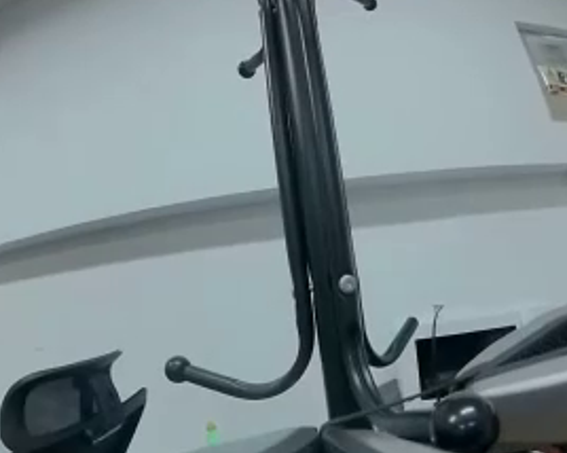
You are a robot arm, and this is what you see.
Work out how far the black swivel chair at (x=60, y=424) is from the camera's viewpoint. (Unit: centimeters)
51.1cm
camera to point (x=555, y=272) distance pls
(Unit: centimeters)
108.6cm
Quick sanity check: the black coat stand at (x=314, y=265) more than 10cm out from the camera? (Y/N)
Y
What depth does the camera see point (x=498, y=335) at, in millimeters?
669mm
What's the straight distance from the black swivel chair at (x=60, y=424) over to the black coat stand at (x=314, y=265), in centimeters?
68.2cm
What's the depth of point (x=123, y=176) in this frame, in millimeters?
1237mm
